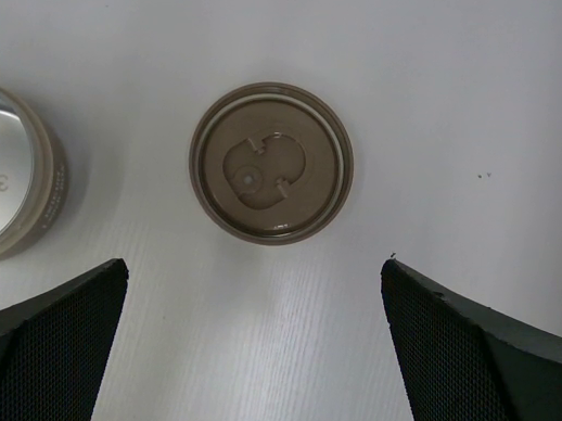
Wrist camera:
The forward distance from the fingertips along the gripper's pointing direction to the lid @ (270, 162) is 14.3 centimeters.
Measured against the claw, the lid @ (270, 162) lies right.
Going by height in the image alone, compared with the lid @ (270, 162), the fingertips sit lower.
